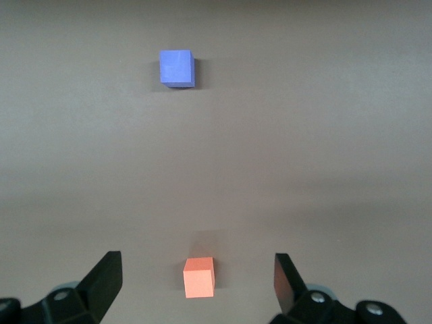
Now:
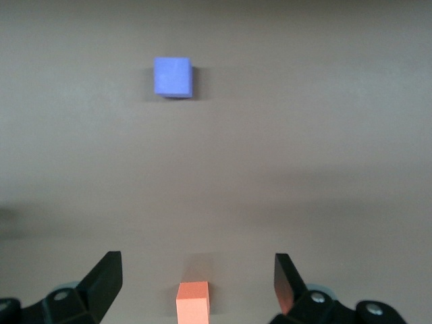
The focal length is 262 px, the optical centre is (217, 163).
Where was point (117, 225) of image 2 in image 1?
[129, 205]
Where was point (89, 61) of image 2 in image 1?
[102, 56]
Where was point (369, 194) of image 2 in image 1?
[362, 174]
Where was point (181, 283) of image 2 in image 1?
[188, 259]
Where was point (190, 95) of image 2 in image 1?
[193, 84]
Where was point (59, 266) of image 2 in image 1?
[78, 244]
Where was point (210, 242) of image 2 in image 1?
[214, 220]
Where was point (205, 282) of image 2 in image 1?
[210, 258]
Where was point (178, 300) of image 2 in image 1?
[185, 272]
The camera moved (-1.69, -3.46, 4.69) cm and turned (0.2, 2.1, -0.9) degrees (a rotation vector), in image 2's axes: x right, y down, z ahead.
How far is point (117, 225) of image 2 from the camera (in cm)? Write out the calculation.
In image 1: (129, 205)
Lens distortion: small
Corrected for the turn = (129, 205) rotated by (-0.2, -2.1, 0.9) degrees = (117, 205)
Disparity in y = 205 - 225 = -20 px
Pixels from centre = 205 - 163 = 42 px
Depth = (focal length · move down - pixels from centre · move ahead) / disparity = (262 · (-3.46) - 42 · 4.69) / (-20) = (-906.52 - 196.98) / (-20) = -1103.5 / (-20) = 55.2 cm
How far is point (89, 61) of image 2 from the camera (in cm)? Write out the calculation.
In image 1: (102, 56)
Lens distortion: small
Corrected for the turn = (102, 56) rotated by (-0.2, -2.1, 0.9) degrees = (92, 53)
Disparity in y = 53 - 61 = -8 px, too small to triangulate
Estimated depth ≈ 50.0 cm
